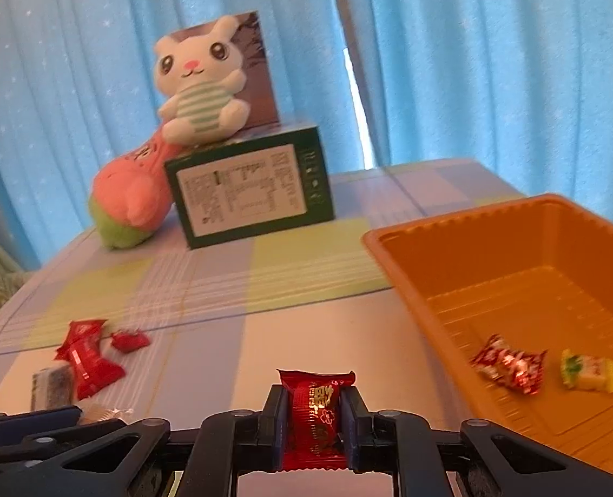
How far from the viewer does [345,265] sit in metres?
0.418

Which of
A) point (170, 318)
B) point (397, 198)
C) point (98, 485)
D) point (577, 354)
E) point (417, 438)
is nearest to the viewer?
point (98, 485)

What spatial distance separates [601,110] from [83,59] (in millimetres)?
1145

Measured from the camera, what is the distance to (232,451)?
0.073 metres

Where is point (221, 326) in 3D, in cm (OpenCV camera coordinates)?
(-7.9, 7.1, 36.5)

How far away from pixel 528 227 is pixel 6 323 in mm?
658

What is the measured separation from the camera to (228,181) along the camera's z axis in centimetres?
50.3

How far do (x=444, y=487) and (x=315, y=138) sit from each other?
46.3cm

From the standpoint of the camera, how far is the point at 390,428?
0.089 meters

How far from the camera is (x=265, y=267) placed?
1.462ft

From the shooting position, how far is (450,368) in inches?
7.24

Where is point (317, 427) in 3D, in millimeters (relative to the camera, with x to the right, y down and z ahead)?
(4, 57, 122)

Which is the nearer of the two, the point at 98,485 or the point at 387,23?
the point at 98,485

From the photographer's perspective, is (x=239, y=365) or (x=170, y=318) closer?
(x=239, y=365)

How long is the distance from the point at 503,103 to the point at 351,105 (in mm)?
296

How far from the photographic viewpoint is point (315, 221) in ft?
1.733

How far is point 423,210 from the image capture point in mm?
512

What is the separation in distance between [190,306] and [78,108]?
0.808 meters

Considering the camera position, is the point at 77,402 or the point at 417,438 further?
the point at 77,402

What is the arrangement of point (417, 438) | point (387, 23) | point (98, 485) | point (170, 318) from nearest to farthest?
point (98, 485), point (417, 438), point (170, 318), point (387, 23)

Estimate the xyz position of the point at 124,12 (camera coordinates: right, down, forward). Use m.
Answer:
(-0.410, -0.554, 0.748)

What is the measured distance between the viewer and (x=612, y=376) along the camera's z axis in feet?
0.666

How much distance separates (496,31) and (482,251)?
0.542m
